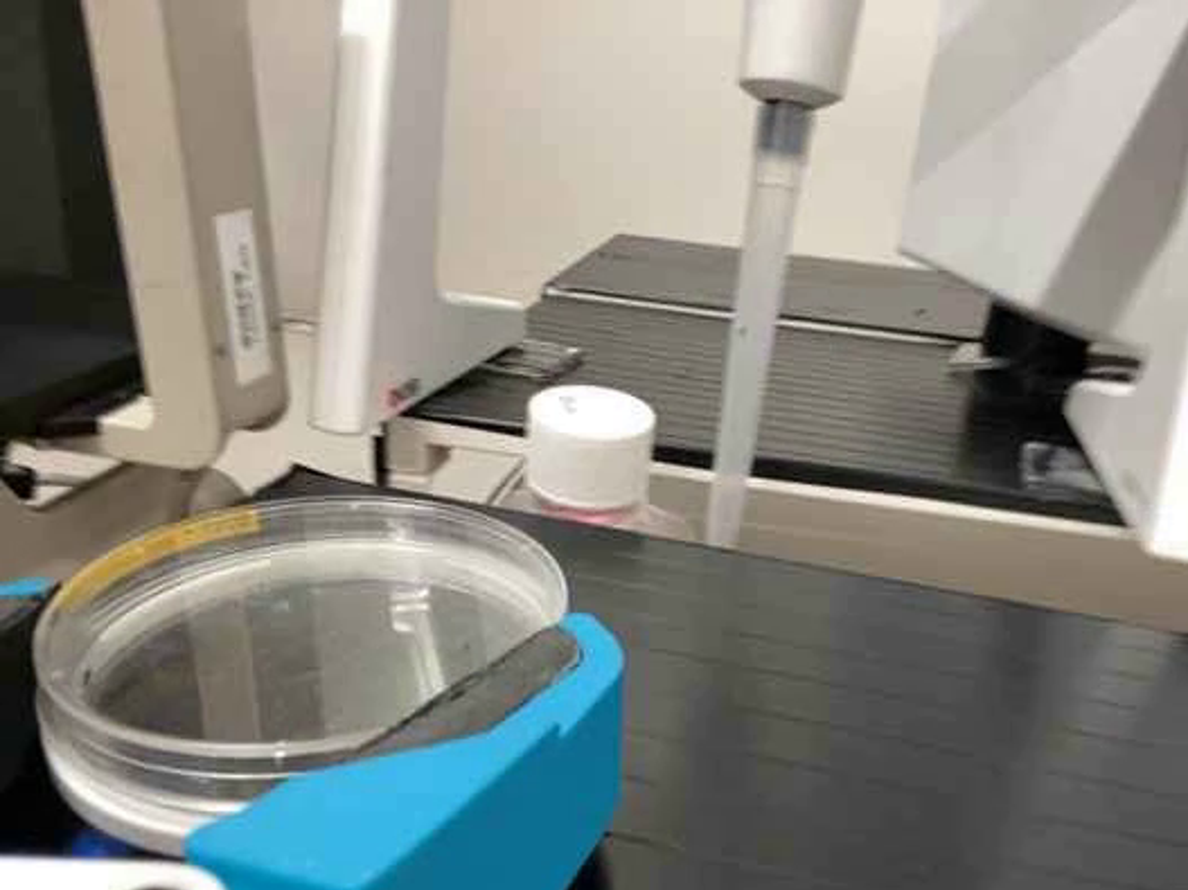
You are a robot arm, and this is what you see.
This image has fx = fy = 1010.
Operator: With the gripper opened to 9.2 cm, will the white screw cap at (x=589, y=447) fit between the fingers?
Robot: Yes
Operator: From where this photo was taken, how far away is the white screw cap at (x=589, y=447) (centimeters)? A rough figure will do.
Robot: Around 30 cm
